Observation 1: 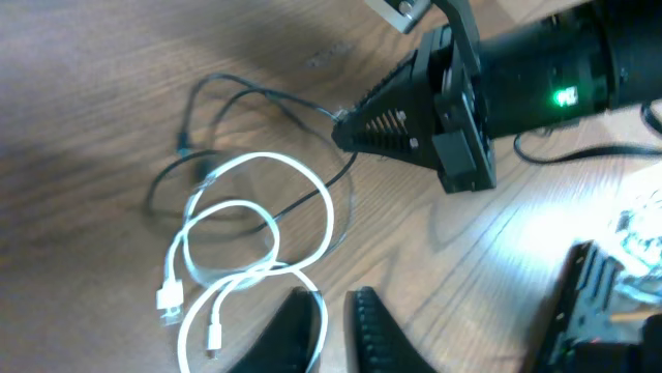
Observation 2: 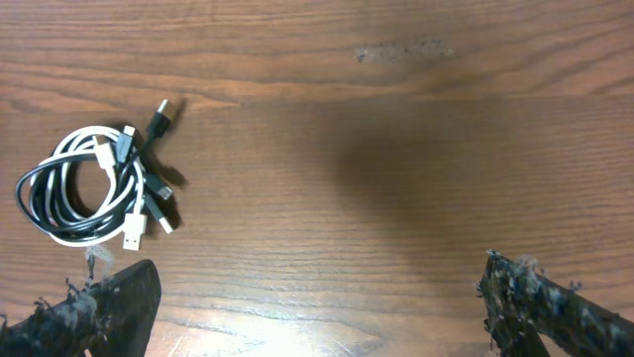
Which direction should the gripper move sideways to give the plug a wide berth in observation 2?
right

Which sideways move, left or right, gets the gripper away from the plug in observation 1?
right

